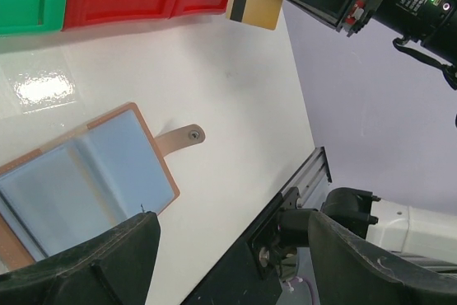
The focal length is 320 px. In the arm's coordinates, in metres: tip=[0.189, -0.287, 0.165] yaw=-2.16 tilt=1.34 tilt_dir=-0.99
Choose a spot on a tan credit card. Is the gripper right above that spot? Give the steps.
Tan credit card: at (254, 5)
Spot straight below the gripper: (57, 225)
Offset right in the image ≈ 0.108 m
Offset up in the image ≈ 0.219 m
Image right, in the arm's axes = (cos(yaw), sin(yaw)) = (cos(-2.16), sin(-2.16)) = (-0.556, -0.831)
Image up, in the arm's axes = (-sin(yaw), cos(yaw)) = (0.831, -0.556)
Move = offset right × image right + offset up × image up = 0.108 × (-0.556, -0.831) + 0.219 × (0.831, -0.556) = (0.122, -0.212) m
Target = tip + move = (0.189, -0.287) + (0.122, -0.212) = (0.311, -0.499) m
Length of the move = √(0.122² + (-0.212)²) = 0.245 m
Lined up (within 0.02 m)? 0.245 ≥ 0.02, so no
